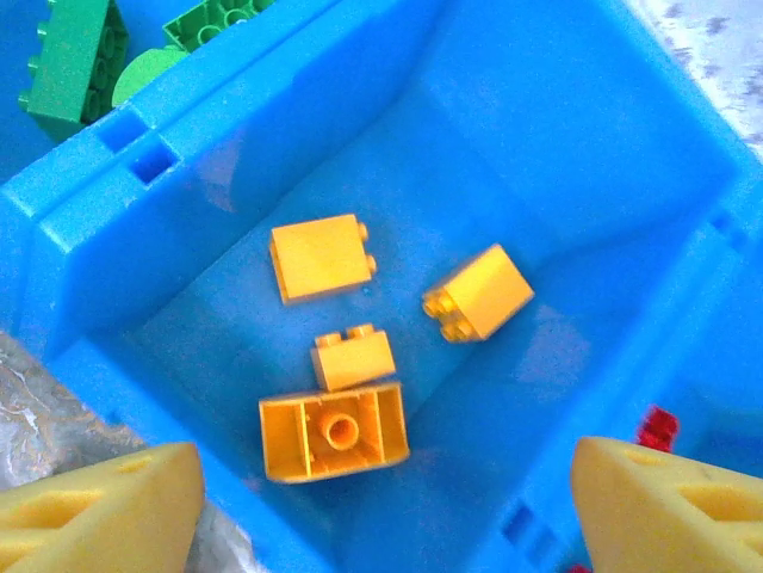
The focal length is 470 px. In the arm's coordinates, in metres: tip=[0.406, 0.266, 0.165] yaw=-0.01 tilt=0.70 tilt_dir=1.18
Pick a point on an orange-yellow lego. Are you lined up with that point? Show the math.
Orange-yellow lego: pixel (318, 436)
Going straight down, the gripper lands at: (312, 424)
Error right in the image: about 0.003 m
Error up in the image: about -0.006 m
Image right, in the arm's axes = (cos(yaw), sin(yaw)) = (cos(-0.01), sin(-0.01)) = (1.000, -0.010)
Image up, in the arm's axes = (-sin(yaw), cos(yaw)) = (0.010, 1.000)
Move = error right * image right + error up * image up = 0.003 * (1.000, -0.010) + (-0.006) * (0.010, 1.000) = (0.003, -0.006) m
Target = tip + move = (0.406, 0.266) + (0.003, -0.006) = (0.409, 0.260) m
Length of the move = sqrt(0.003^2 + (-0.006)^2) = 0.007 m
Lined up (within 0.02 m)? 0.007 < 0.02, so yes
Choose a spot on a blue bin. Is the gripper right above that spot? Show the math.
Blue bin: pixel (533, 128)
Going straight down, the gripper lands at: (312, 424)
Error right in the image: about 0.109 m
Error up in the image: about 0.140 m
Image right, in the arm's axes = (cos(yaw), sin(yaw)) = (cos(-0.01), sin(-0.01)) = (1.000, -0.010)
Image up, in the arm's axes = (-sin(yaw), cos(yaw)) = (0.010, 1.000)
Move = error right * image right + error up * image up = 0.109 * (1.000, -0.010) + 0.140 * (0.010, 1.000) = (0.110, 0.139) m
Target = tip + move = (0.406, 0.266) + (0.110, 0.139) = (0.516, 0.405) m
Length of the move = sqrt(0.110^2 + 0.139^2) = 0.177 m
Lined up (within 0.02 m)? 0.177 >= 0.02, so no
